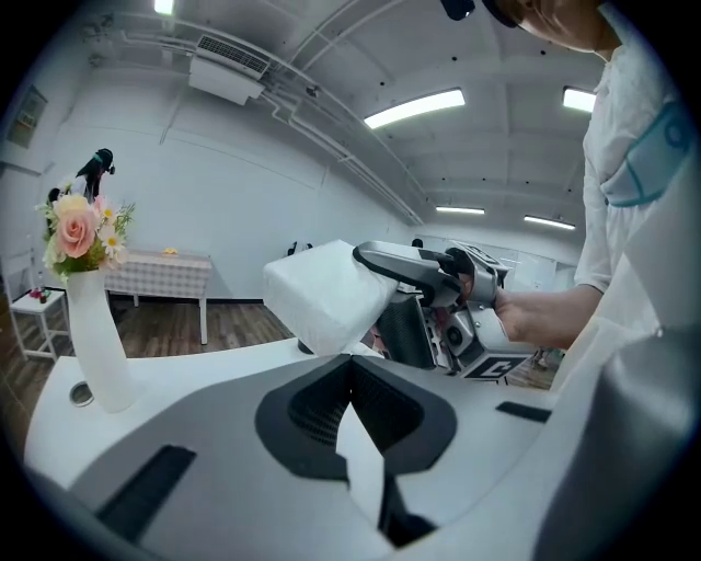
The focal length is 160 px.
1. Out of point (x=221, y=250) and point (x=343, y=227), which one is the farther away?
Point (x=343, y=227).
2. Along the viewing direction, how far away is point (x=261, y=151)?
6.2 feet.
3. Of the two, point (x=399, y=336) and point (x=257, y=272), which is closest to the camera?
Point (x=399, y=336).
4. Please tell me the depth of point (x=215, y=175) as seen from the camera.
5.2 feet.
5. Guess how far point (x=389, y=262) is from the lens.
0.5 feet.
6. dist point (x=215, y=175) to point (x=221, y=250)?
3.3 feet.
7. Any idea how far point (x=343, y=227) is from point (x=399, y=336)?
11.0 feet.
